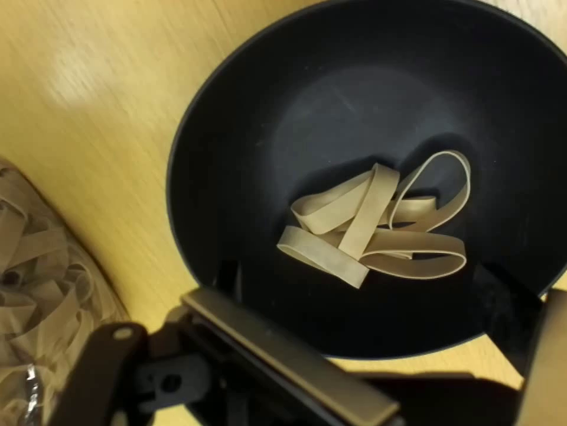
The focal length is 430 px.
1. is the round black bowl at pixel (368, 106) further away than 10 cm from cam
yes
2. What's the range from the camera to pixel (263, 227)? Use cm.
24.2 cm
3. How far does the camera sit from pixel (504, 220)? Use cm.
21.2 cm
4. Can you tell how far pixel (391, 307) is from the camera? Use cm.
23.9 cm
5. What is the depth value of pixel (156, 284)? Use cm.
30.1 cm
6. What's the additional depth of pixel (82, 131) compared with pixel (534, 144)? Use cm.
5.2 cm
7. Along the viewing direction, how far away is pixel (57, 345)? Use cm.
22.9 cm
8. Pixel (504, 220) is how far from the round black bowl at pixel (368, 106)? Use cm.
8.6 cm
